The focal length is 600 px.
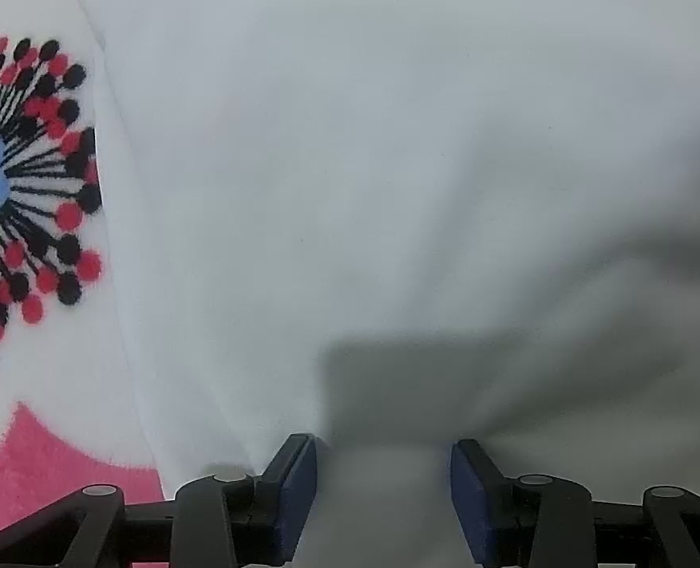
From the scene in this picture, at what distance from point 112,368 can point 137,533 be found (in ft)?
0.373

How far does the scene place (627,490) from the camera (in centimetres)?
14.0

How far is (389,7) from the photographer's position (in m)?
0.151

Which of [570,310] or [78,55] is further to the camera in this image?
[78,55]

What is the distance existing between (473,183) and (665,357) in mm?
66

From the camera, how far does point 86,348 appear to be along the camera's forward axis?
0.194m

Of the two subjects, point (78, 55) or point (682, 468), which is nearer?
point (682, 468)

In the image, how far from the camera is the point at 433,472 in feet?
0.473

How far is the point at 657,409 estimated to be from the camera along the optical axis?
14.0 cm

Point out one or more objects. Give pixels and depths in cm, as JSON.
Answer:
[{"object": "white garment", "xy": [461, 149], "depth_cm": 14.4}]

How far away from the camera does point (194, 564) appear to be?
7.4 cm

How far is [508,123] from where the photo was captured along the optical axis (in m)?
0.143

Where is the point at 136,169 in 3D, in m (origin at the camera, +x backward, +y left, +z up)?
(-0.166, 0.062, 0.033)

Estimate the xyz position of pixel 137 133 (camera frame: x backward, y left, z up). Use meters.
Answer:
(-0.165, 0.061, 0.044)

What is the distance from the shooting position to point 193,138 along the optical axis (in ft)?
0.521

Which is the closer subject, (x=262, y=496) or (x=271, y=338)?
(x=262, y=496)

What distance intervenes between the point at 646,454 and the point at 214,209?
5.09 inches

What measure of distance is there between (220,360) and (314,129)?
2.49 inches
